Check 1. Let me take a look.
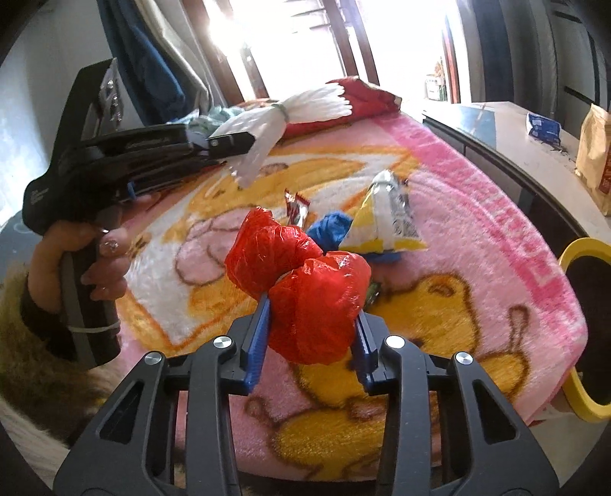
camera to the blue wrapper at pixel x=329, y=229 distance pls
Close to 21.7 cm.
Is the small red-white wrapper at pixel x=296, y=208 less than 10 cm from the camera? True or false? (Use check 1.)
False.
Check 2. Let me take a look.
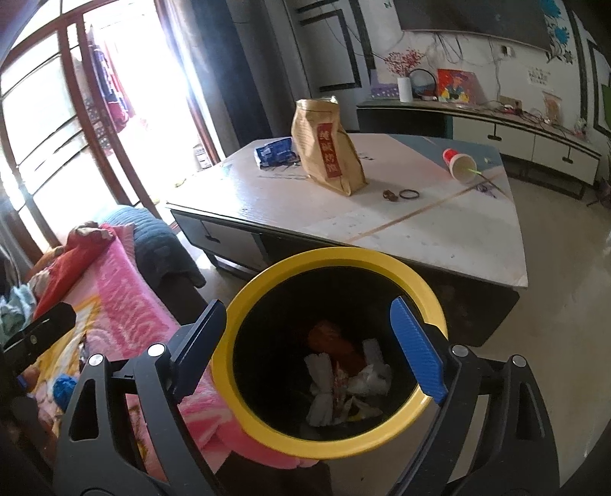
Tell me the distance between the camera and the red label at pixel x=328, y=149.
It's about 52.8 cm away.
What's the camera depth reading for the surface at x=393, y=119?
Depth: 142.5 cm.
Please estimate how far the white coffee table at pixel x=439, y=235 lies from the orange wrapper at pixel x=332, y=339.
They're about 28.4 cm apart.
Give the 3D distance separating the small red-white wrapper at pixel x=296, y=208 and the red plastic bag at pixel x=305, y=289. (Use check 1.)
Just about 18.1 cm.
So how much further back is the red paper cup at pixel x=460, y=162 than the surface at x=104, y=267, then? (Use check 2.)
About 11.0 cm.
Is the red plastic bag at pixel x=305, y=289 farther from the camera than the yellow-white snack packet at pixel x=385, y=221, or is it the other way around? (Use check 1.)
The yellow-white snack packet is the more distant one.
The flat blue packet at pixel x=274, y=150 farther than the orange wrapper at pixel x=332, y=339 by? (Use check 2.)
Roughly 51.3 cm farther from the camera.
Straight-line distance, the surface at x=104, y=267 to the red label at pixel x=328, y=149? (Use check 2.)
59.9 cm
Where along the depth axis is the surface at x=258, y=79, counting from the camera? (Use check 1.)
Roughly 128.8 cm from the viewpoint.
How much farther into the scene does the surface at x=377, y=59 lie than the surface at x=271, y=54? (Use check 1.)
It's 57.7 cm farther away.
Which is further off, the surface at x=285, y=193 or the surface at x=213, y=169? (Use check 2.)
It would be the surface at x=213, y=169.
